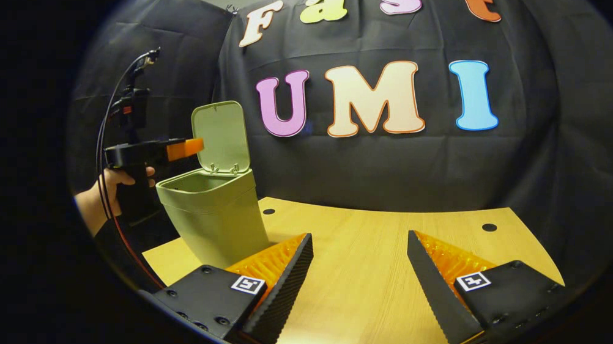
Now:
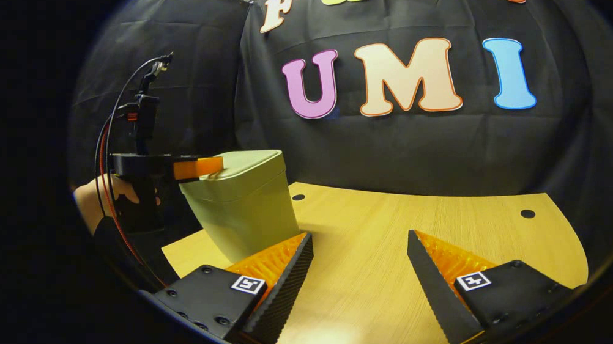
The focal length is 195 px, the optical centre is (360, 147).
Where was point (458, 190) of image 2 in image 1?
[421, 206]
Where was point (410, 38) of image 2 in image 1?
[379, 61]
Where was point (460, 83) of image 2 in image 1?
[424, 105]
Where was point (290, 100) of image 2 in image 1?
[262, 117]
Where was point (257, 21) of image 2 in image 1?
[237, 33]
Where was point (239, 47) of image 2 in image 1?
[218, 60]
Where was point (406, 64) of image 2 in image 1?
[373, 87]
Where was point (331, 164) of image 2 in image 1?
[300, 181]
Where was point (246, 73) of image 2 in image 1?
[223, 87]
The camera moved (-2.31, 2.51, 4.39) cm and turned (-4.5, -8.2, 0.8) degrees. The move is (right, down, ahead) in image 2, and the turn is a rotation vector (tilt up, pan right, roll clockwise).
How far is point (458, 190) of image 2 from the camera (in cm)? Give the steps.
In image 1: (421, 206)
Lens distortion: too large to triangulate
Depth: about 68.3 cm
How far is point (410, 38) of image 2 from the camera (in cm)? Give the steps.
In image 1: (379, 61)
Lens distortion: too large to triangulate
Depth: about 63.3 cm
